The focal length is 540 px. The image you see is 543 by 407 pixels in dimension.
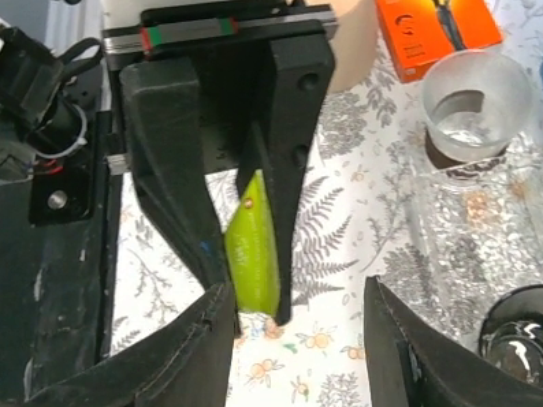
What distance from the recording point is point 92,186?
568 mm

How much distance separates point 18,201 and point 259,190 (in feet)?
1.59

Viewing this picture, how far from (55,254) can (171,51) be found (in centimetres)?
43.8

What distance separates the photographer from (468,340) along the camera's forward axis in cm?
42.9

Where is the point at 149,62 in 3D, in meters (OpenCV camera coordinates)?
(-0.037, -0.043, 0.169)

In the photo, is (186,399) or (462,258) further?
(462,258)

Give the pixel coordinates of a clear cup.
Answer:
(478, 104)

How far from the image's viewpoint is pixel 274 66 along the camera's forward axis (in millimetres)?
176

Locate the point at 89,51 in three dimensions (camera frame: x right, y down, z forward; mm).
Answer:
(-205, -172, 627)

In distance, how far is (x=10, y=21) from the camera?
70.2 centimetres

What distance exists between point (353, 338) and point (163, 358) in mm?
382

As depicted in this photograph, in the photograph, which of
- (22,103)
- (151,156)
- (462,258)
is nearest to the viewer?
(151,156)

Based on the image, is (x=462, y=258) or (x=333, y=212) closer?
(x=462, y=258)

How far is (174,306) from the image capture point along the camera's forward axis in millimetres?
500

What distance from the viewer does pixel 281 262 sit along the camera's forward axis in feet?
0.73

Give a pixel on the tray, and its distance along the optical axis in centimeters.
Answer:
[475, 219], 46.5 centimeters

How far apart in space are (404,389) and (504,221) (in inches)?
16.31

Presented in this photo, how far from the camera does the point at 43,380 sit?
501mm

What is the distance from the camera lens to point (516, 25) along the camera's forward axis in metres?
0.53
